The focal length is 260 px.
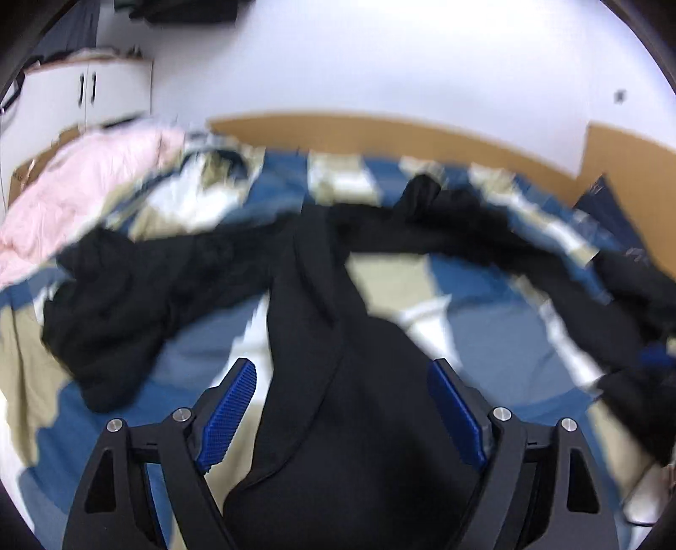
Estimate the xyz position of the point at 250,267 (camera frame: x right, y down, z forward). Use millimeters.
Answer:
(-99, -24, 282)

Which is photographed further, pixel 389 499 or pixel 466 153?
pixel 466 153

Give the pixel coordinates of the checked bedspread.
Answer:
(485, 338)

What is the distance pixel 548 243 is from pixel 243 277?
65.6 cm

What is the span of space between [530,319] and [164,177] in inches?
28.32

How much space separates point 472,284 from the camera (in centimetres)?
32.9

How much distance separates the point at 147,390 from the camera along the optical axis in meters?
0.158

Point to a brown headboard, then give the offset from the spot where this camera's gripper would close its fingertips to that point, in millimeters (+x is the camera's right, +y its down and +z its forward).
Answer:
[380,131], offset (164, -657, 754)

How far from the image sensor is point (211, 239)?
0.289 m

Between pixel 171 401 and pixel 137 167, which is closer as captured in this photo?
pixel 171 401

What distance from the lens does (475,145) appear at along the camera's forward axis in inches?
34.03

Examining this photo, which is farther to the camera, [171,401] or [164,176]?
[164,176]

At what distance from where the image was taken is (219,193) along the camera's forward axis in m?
0.446

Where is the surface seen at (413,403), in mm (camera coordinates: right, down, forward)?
(52, 80, 165)

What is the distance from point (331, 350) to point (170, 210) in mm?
388

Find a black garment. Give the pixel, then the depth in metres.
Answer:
(359, 444), 0.141 metres

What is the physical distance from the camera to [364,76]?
0.760 meters

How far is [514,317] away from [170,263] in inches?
15.48

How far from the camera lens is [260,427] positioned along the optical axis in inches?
5.69

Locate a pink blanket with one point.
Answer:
(85, 181)

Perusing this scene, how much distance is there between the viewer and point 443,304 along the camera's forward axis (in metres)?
0.269
